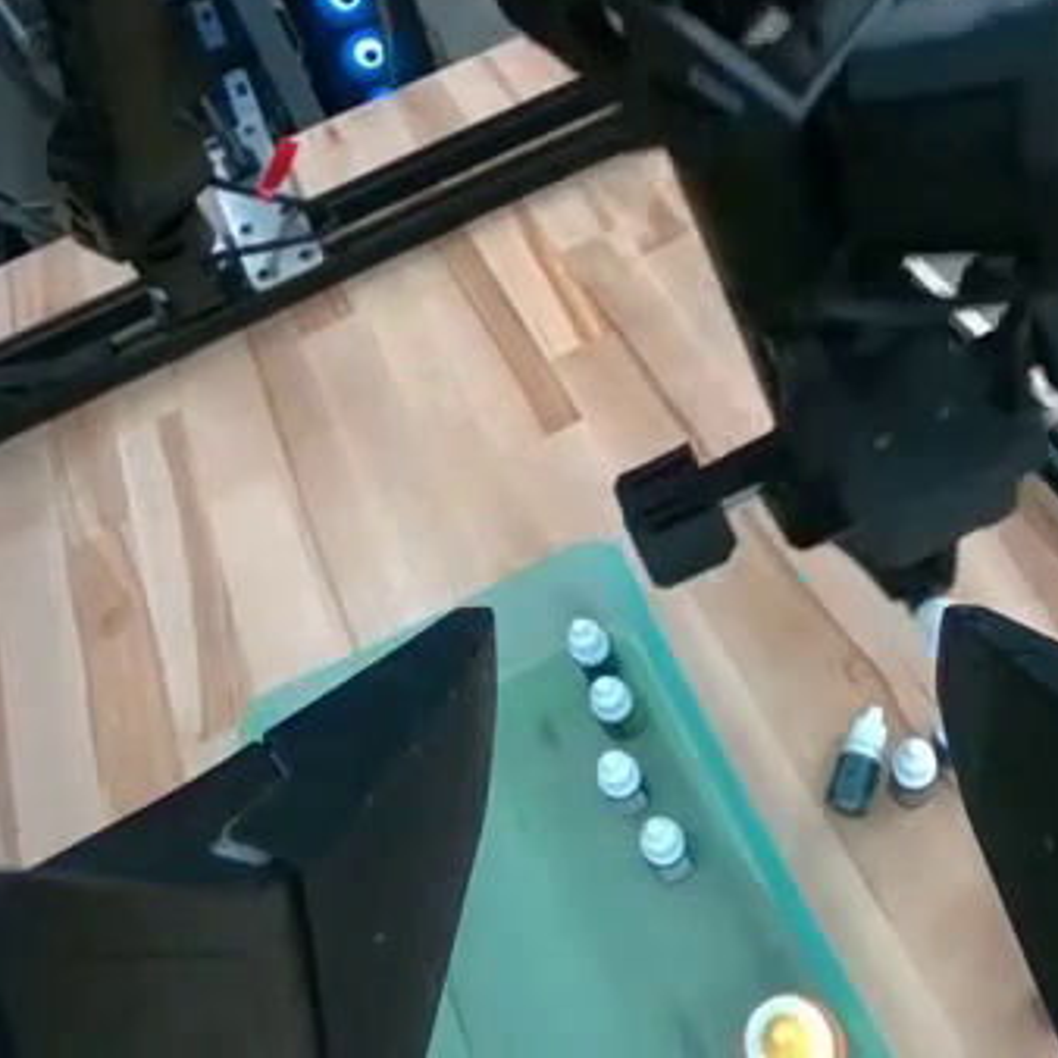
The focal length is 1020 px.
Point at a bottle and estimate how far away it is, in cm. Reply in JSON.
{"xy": [859, 762], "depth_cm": 43.5}
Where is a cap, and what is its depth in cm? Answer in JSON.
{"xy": [618, 765], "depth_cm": 42.9}
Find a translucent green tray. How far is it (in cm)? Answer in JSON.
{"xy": [618, 965], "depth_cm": 42.3}
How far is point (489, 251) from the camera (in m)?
0.687
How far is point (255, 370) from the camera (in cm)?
66.4
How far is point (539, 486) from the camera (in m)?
0.570
